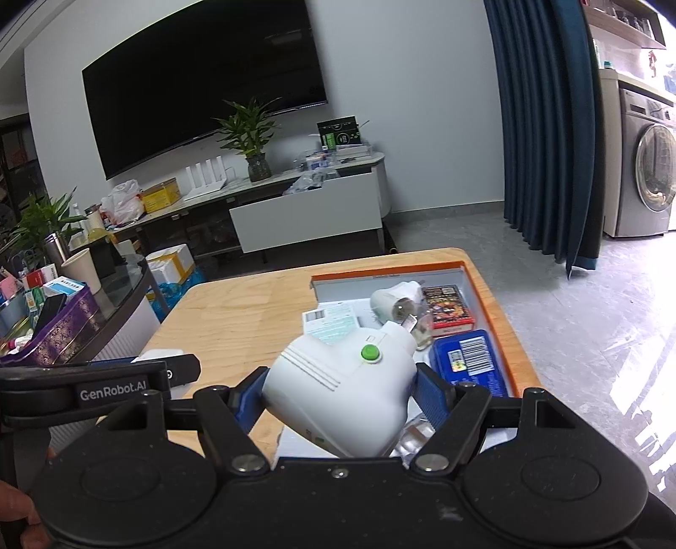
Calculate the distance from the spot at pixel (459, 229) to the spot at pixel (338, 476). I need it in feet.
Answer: 5.5 ft
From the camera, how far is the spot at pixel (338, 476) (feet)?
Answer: 0.2 ft
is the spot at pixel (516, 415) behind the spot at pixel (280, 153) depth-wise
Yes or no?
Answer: no
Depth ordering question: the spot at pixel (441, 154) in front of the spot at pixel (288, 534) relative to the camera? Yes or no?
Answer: no
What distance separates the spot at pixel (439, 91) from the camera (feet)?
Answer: 4.2 ft
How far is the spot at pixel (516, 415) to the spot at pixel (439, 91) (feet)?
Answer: 5.5 ft
